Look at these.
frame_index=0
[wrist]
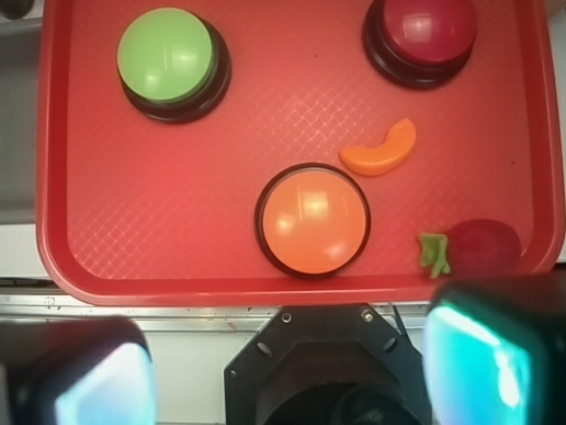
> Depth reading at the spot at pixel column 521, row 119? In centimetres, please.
About 28.0 centimeters.
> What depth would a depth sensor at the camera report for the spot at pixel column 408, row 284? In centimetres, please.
About 26.6 centimeters.
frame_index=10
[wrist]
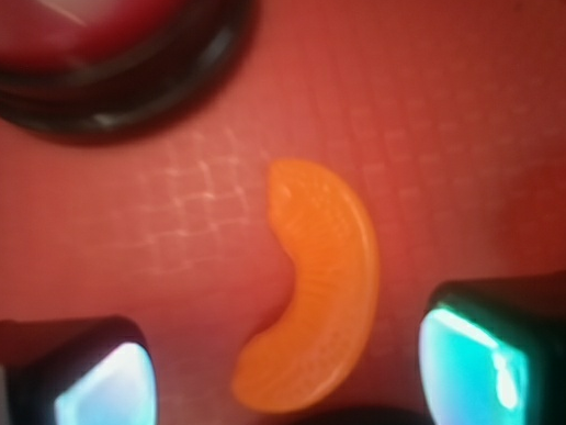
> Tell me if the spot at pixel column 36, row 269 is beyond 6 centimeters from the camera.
Yes.
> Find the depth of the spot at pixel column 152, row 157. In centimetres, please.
About 9.9 centimeters.
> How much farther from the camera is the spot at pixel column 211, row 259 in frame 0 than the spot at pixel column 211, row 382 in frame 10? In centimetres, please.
18.9 centimeters.
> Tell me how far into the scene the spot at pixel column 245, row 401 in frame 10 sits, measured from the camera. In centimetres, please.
About 8.3 centimeters.
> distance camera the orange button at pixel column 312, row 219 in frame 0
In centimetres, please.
About 24.2 centimeters.
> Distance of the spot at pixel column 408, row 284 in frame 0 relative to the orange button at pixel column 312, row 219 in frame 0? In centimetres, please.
About 9.2 centimeters.
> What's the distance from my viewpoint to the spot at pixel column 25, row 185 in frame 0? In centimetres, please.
About 28.7 centimeters.
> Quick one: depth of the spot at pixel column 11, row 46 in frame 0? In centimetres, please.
About 29.2 centimeters.
